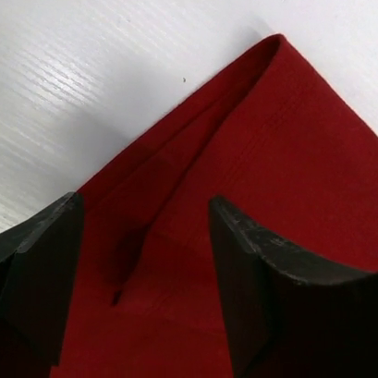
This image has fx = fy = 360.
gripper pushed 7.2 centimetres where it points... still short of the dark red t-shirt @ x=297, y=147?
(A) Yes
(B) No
B
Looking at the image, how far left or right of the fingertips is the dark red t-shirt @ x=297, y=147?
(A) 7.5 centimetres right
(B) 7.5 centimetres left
A
